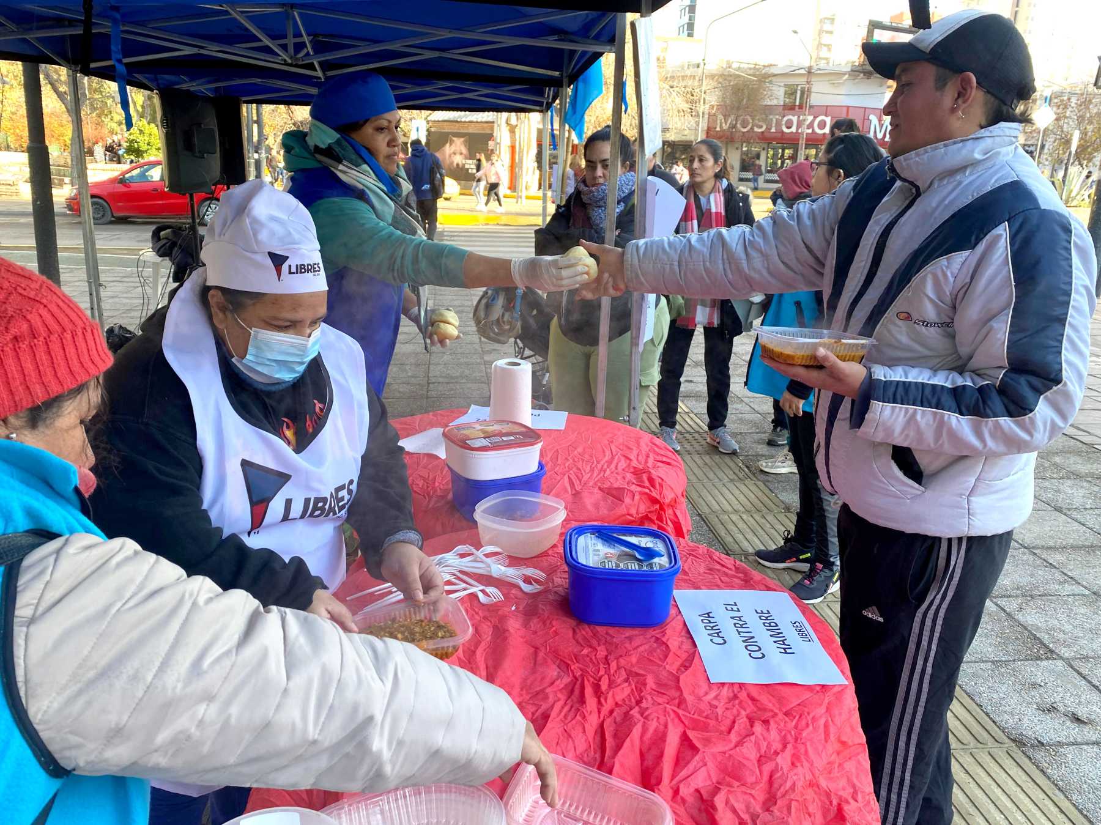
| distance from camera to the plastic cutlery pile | 1.62 m |
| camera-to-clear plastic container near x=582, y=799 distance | 1.19 m |
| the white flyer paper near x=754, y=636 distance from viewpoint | 1.48 m |
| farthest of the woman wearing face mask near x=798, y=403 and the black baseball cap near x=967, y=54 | The woman wearing face mask |
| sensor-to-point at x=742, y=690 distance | 1.36 m |
